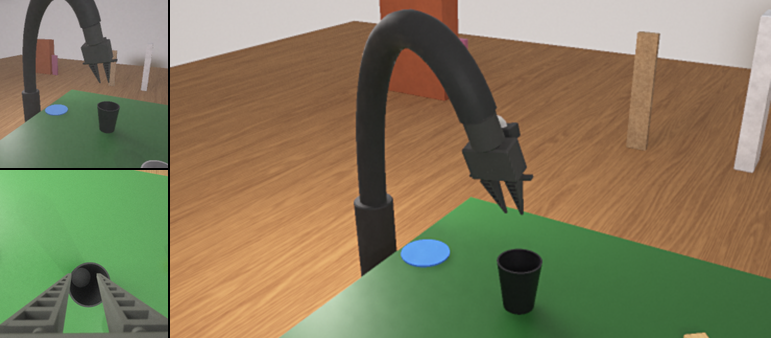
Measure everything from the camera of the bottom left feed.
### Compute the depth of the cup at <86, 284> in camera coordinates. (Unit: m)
0.283 metres

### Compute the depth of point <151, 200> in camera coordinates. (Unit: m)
0.344 metres

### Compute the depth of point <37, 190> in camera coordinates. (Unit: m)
0.277 metres

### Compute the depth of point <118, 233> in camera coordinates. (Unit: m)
0.314 metres

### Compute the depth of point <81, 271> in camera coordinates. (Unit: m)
0.282 metres

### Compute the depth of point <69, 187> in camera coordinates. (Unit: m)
0.294 metres

